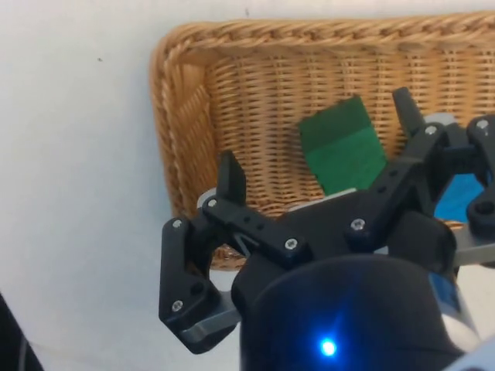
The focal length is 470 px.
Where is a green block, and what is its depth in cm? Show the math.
Location: (344, 154)
Endpoints: (308, 165), (376, 135)
Size in pixels = √((376 - 308)² + (165 - 135)²) = 74 px
True size ≈ 4.7 cm
Distance from the camera = focal length × true size / size in pixels = 470 × 4.7 / 74 = 29.9 cm
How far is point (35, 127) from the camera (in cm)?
38.4
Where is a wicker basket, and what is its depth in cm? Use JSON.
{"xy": [236, 84], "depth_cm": 34.6}
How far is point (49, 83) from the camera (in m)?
0.362
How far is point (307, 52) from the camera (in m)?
0.332
